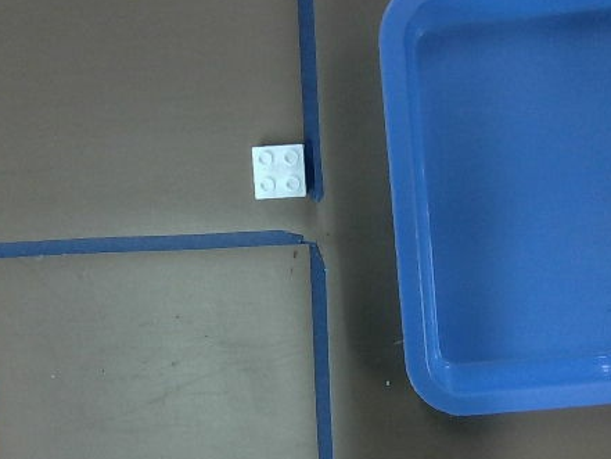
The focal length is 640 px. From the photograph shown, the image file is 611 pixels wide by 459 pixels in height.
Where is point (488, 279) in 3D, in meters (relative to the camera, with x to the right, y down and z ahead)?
(0.121, 0.033, 0.421)

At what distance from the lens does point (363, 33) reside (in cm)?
41.1

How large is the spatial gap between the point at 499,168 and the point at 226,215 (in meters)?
0.180

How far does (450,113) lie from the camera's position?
411 mm

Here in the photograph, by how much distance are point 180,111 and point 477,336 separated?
0.803ft

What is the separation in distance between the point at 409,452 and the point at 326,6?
0.301 m

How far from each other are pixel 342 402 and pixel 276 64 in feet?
0.751

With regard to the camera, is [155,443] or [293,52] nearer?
[293,52]

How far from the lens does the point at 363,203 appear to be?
42.2 cm

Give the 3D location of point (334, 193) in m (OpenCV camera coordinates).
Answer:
(0.019, -0.023, 0.422)

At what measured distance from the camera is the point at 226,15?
1.360 feet

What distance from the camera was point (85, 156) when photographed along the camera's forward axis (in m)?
0.428

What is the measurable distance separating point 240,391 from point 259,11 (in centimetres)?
25.0

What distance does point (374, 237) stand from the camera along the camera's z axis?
424mm

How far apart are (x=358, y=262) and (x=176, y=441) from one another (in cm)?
17.9

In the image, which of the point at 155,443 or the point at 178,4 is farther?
the point at 155,443

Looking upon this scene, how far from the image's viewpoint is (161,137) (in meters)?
0.424

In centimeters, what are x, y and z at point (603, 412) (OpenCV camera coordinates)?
(20.4, 12.5, 42.8)

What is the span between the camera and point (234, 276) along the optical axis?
0.431 meters

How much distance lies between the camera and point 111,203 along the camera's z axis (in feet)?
1.411
